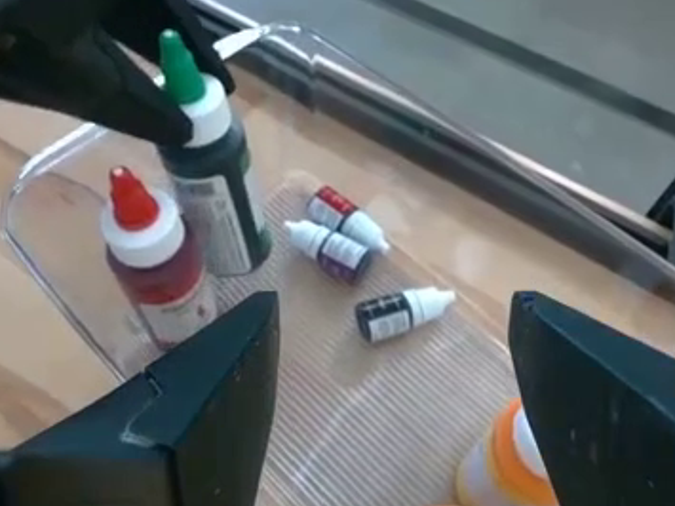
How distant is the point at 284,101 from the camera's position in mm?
390

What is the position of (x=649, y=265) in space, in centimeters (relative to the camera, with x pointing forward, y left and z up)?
(32.0, -16.3, -0.6)

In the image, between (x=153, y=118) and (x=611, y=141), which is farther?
(x=611, y=141)

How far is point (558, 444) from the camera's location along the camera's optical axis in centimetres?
9.0

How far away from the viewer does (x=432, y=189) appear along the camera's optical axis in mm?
356

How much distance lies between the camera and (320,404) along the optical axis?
29.0 cm

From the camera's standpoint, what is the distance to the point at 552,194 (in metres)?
0.338

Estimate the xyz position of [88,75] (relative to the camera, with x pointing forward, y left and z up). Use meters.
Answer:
(0.196, 0.079, 0.057)

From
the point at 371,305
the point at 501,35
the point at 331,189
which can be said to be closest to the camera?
the point at 371,305

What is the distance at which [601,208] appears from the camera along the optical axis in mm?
338

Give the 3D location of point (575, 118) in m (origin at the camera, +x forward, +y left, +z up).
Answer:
(1.503, -0.588, 0.333)

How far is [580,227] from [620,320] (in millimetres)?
53

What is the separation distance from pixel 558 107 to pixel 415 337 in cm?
138.0

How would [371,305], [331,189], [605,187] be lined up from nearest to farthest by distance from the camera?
[371,305] → [331,189] → [605,187]

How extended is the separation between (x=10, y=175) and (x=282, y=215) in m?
0.160

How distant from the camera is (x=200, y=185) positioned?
0.776 feet

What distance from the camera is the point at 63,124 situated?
378mm

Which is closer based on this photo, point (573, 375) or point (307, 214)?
point (573, 375)

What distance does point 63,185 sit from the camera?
1.164 feet

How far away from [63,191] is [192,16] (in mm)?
163

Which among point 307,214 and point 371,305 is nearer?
point 371,305

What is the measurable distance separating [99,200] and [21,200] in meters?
0.044

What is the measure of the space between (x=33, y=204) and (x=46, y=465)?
34.6 cm
